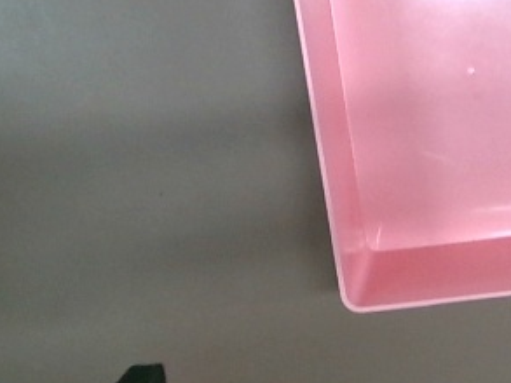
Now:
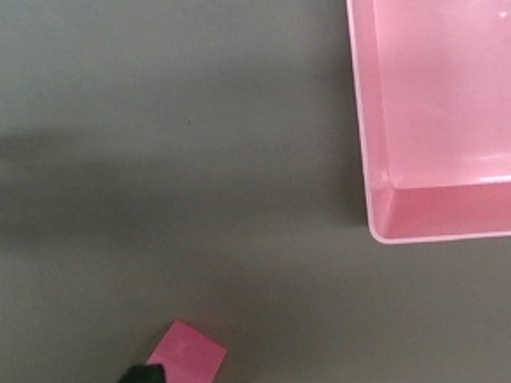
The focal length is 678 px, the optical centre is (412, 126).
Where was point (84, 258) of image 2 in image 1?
[60, 336]
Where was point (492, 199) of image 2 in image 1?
[469, 258]
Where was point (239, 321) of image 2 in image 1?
out of view
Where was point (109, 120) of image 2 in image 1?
[80, 195]
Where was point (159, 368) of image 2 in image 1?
on the gripper
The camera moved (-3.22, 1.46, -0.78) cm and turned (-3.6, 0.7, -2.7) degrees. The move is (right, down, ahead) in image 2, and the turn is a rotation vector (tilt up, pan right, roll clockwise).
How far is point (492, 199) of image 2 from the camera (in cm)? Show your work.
Same point in image 1: (469, 258)
Lens distortion: small
Corrected for the turn = (469, 258) rotated by (3.6, -0.7, 2.7) degrees = (455, 216)
Shift in x = 455 - 492 = -37 px
Pixels from centre = 455 - 412 = 43 px
Depth = (focal length * move right - pixels from centre * move ahead) / shift = (678 * (-3.22) - 43 * (-0.78)) / (-37) = (-2183.16 - (-33.54)) / (-37) = -2149.62 / (-37) = 58.1 cm
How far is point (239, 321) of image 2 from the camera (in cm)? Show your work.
Same point in image 1: out of view, so can't triangulate
Estimated depth ≈ 66.2 cm
